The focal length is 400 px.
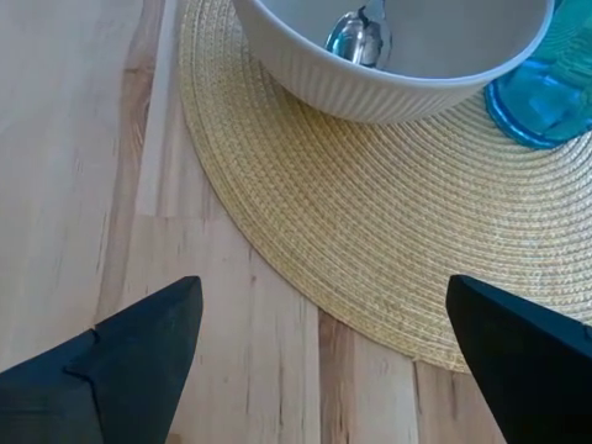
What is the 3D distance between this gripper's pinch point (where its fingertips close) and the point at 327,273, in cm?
8.7

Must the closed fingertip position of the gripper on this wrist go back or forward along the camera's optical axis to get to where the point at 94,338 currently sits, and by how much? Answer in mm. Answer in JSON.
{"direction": "back", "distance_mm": 40}

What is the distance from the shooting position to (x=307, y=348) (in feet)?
0.60

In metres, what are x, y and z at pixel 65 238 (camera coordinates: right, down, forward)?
(-0.106, 0.008, 0.182)

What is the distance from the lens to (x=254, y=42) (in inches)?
7.07

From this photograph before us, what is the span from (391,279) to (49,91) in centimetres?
20.1

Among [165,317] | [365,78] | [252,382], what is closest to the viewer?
[165,317]

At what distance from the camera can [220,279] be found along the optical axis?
18.6cm

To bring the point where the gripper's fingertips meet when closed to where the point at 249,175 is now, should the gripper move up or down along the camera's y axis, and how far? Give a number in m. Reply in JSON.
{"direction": "up", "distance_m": 0.043}

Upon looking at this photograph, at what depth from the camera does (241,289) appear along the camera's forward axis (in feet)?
0.61

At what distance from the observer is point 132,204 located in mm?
192

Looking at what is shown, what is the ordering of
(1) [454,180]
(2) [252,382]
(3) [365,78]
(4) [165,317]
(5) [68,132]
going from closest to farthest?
1. (4) [165,317]
2. (3) [365,78]
3. (2) [252,382]
4. (5) [68,132]
5. (1) [454,180]

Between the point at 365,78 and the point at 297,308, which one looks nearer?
the point at 365,78

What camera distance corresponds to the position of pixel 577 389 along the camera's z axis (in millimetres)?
65

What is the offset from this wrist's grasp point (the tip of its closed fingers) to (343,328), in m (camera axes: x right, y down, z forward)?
(0.013, 0.031, 0.079)

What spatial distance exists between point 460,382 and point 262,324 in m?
0.10

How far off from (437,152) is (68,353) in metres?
0.21

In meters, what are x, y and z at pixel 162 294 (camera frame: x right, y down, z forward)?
(-0.031, 0.017, 0.092)

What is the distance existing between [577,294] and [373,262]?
0.12m

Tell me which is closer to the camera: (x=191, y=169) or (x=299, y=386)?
(x=299, y=386)

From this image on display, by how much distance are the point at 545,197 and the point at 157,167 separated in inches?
8.61

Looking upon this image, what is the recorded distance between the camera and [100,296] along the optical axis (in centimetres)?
17.6

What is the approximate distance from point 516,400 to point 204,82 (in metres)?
0.21

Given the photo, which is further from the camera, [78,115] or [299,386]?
[78,115]

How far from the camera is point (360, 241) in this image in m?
0.20

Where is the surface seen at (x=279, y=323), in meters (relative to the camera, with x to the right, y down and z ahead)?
(-0.008, 0.047, 0.184)

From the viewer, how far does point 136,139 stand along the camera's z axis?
203 mm
